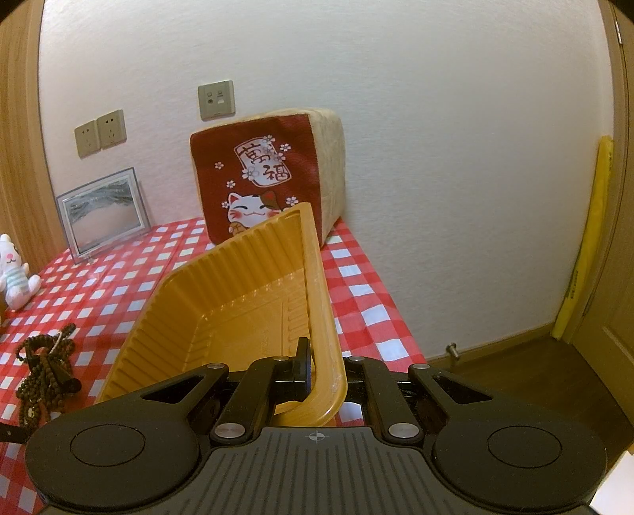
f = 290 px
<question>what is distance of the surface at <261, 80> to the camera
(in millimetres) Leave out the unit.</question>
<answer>573</answer>
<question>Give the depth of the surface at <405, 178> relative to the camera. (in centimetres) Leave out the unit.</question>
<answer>73.7</answer>
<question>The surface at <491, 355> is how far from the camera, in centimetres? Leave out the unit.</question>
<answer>117.1</answer>
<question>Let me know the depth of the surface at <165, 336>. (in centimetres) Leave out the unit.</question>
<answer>27.0</answer>
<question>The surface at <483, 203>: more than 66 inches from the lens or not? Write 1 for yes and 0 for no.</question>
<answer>0</answer>
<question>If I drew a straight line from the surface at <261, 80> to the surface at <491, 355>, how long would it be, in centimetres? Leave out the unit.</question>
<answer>139.0</answer>
